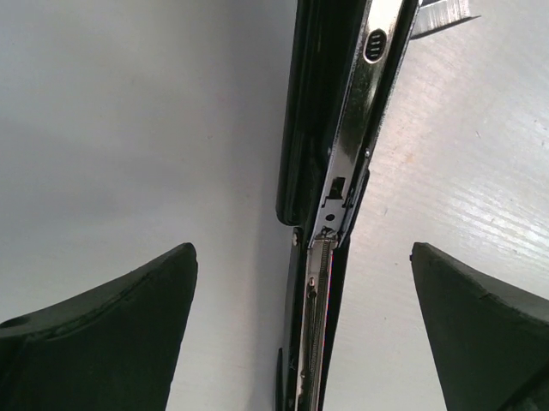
Q: Is the point at [519, 276] at less than 5 inches from the camera?
[a] No [b] Yes
A: [a] No
Q: Checking: how far is the point at [480, 86] from the point at [243, 260]?
[a] 6.0 inches [b] 2.8 inches [c] 12.5 inches
A: [a] 6.0 inches
Q: how far behind the point at [29, 81], depth-wise, is the point at [480, 86]?
A: 1.1 inches
